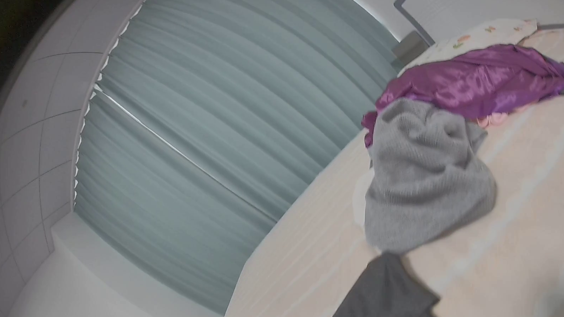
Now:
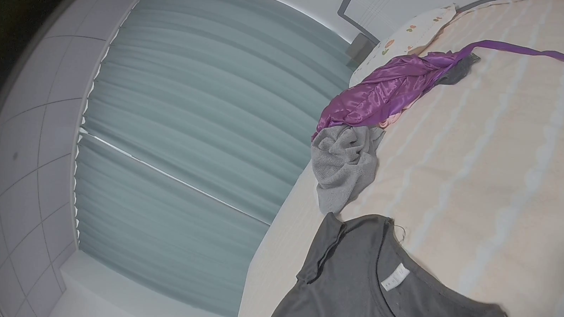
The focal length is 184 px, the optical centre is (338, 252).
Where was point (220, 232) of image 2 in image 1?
[220, 221]
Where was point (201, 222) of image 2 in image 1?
[201, 206]
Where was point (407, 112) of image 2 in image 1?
[522, 117]
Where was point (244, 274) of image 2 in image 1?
[239, 270]
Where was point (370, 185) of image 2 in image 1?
[487, 220]
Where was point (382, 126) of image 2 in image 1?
[481, 125]
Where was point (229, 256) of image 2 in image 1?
[226, 248]
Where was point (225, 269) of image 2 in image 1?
[219, 261]
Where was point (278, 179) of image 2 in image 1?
[293, 173]
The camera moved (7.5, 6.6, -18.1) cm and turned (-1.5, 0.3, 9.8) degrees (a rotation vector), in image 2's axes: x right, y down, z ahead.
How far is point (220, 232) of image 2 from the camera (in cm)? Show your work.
In image 1: (220, 221)
Lens distortion: too large to triangulate
Depth by eye ≈ 161.2 cm
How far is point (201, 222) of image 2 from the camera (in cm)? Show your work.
In image 1: (201, 206)
Lens distortion: too large to triangulate
Depth by eye ≈ 150.7 cm
